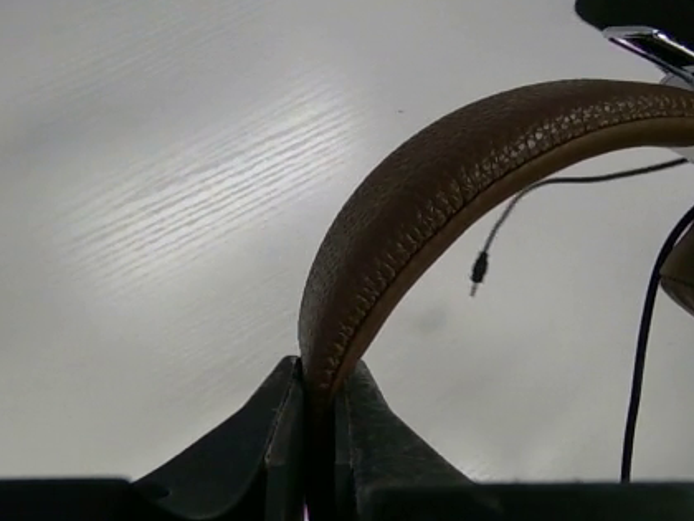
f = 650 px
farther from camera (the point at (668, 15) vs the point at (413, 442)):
the point at (668, 15)
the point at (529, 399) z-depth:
42.8 centimetres
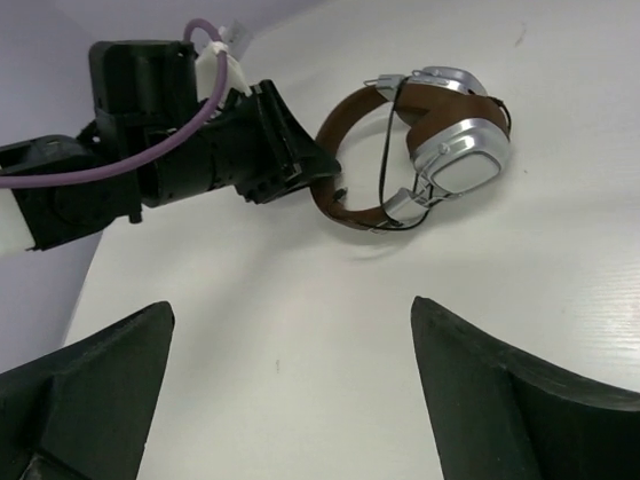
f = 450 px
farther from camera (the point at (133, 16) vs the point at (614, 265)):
the point at (133, 16)
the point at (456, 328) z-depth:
11.6 centimetres
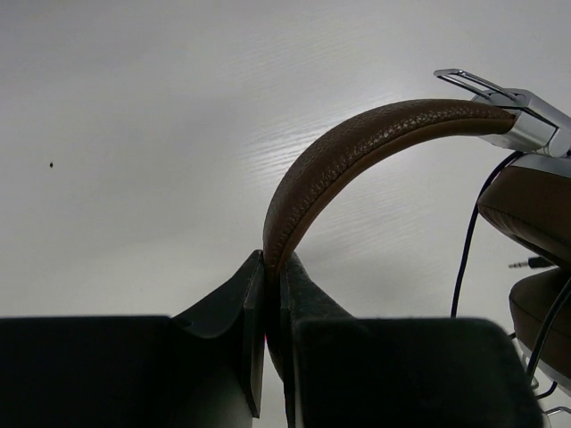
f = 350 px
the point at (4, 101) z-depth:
32.3 centimetres
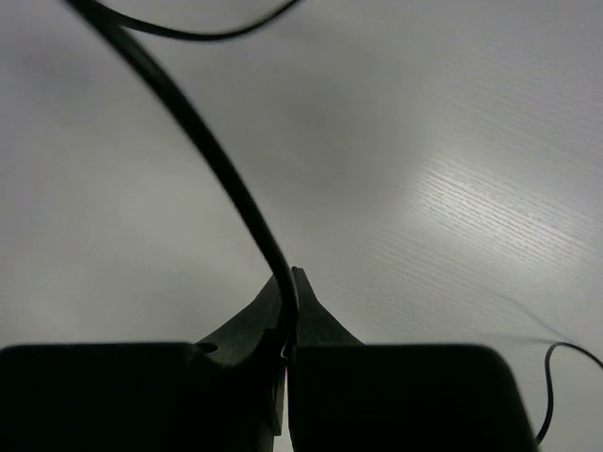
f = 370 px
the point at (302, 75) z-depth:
29.6 centimetres
